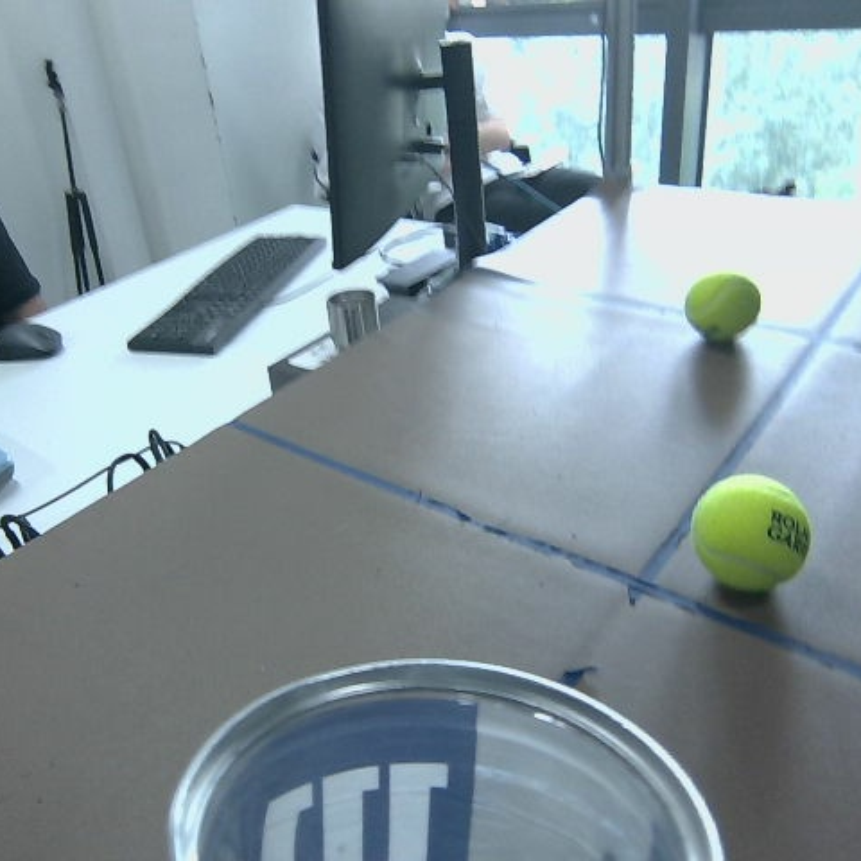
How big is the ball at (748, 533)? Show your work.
Physical span ≈ 6.6 cm
Endpoints: (710, 572), (790, 492)
Span in the image = √((790 − 710)² + (572 − 492)²) = 113 px
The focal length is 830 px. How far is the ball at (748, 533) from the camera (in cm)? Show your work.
Distance from the camera = focal length × physical span / span in the image = 830 × 6.6 / 113 = 48.5 cm
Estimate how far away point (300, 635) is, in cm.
52.9
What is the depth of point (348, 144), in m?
0.960
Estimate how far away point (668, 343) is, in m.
0.818
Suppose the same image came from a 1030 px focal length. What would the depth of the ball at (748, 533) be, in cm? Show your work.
Distance from the camera = focal length × physical span / span in the image = 1030 × 6.6 / 113 = 60.2 cm
